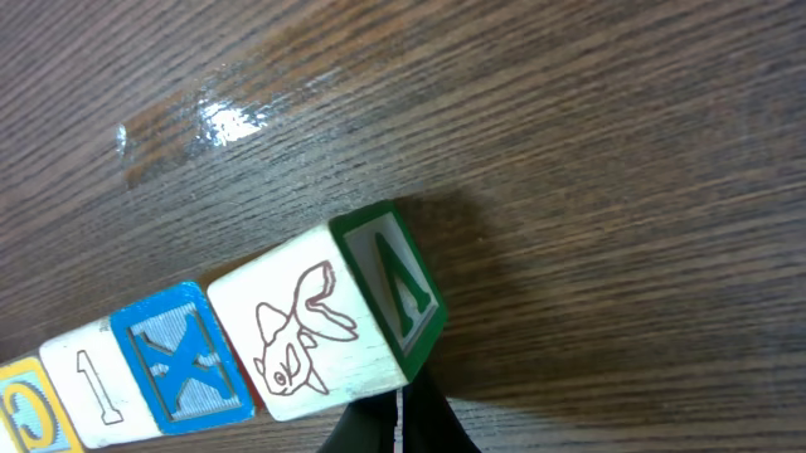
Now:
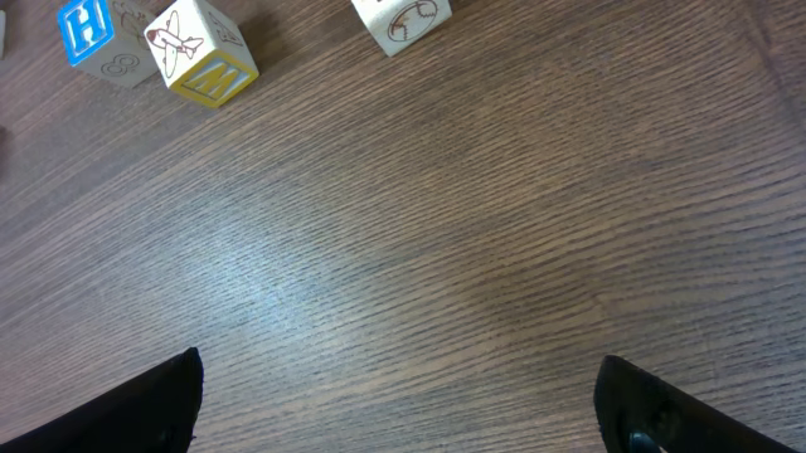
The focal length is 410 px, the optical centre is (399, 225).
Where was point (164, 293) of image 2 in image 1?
out of view
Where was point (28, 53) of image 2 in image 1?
out of view
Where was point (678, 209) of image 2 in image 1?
out of view
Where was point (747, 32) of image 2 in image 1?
out of view
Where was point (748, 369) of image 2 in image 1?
out of view
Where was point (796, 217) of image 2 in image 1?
out of view
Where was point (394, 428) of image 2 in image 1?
out of view
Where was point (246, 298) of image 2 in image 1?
out of view
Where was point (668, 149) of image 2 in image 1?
out of view
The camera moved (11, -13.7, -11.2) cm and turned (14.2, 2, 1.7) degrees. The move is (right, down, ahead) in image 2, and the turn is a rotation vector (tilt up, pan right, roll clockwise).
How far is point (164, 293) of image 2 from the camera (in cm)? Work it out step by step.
In image 1: out of view, so can't triangulate
Estimated depth ~ 20.8 cm
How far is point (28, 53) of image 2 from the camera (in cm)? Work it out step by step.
In image 1: out of view, so can't triangulate
Estimated depth ~ 24.8 cm
